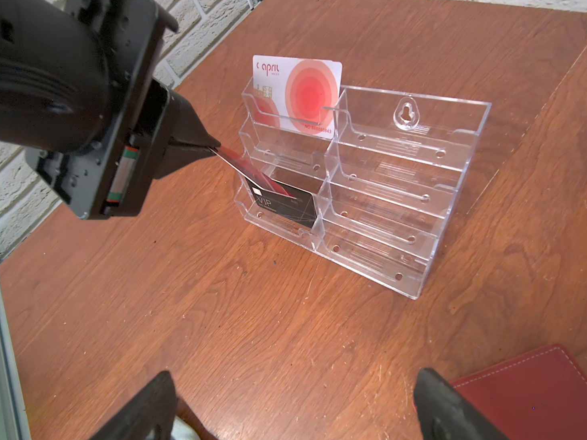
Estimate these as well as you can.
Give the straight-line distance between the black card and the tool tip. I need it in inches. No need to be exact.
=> The black card is 8 in away.
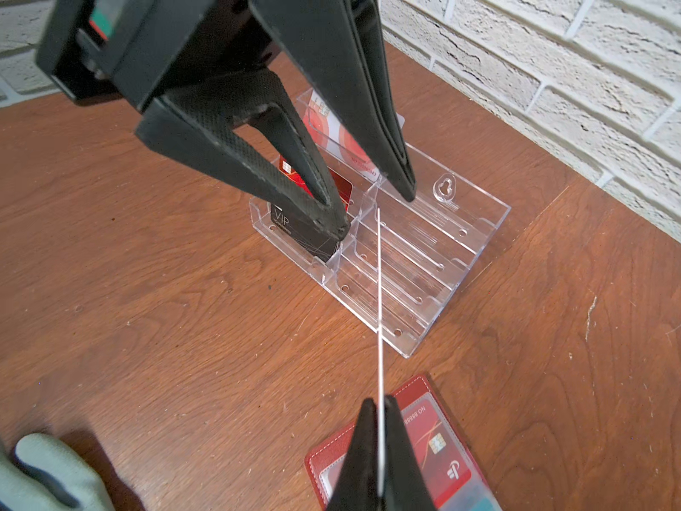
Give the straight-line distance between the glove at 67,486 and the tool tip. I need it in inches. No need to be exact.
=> The glove at 67,486 is 9 in away.
